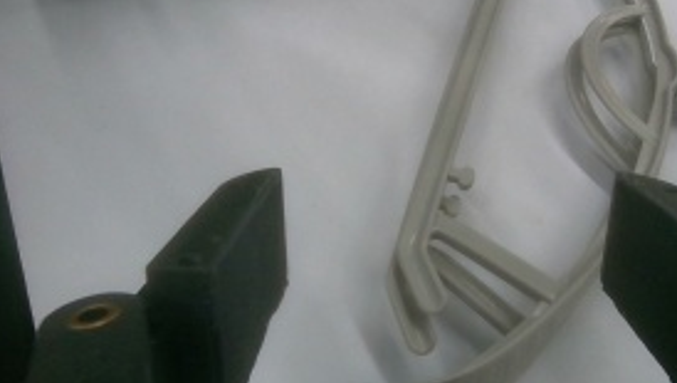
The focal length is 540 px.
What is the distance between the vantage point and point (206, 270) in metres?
0.071

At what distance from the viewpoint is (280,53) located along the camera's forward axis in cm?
30.6

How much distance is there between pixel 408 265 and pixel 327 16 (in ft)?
0.656

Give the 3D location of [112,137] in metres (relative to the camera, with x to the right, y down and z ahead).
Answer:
(-0.108, -0.027, 0.271)

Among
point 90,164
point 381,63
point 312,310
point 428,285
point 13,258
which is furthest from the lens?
point 381,63

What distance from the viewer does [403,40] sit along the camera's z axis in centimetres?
31.2

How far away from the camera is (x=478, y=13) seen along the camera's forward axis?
277 millimetres

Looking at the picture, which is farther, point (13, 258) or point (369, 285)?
point (13, 258)

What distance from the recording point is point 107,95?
28.8 centimetres

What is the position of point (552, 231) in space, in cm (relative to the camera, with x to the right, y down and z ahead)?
(9.4, 1.8, 22.9)

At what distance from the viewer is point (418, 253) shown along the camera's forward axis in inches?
7.22

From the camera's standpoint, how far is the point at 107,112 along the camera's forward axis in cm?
28.1

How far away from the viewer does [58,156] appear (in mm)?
264

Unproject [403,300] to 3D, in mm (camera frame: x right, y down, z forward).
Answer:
(23, 37, 182)

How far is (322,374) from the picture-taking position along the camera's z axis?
0.646ft

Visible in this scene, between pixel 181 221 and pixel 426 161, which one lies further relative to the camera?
pixel 181 221

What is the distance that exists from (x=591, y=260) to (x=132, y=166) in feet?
0.676

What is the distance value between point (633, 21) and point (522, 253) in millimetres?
170

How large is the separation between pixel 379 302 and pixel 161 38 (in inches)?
8.04

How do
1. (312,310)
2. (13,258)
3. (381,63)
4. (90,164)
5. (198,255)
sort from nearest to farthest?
(198,255) < (312,310) < (13,258) < (90,164) < (381,63)

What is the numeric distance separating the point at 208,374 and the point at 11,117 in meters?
0.259

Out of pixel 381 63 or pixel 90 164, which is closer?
pixel 90 164

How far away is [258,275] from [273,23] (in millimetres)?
262
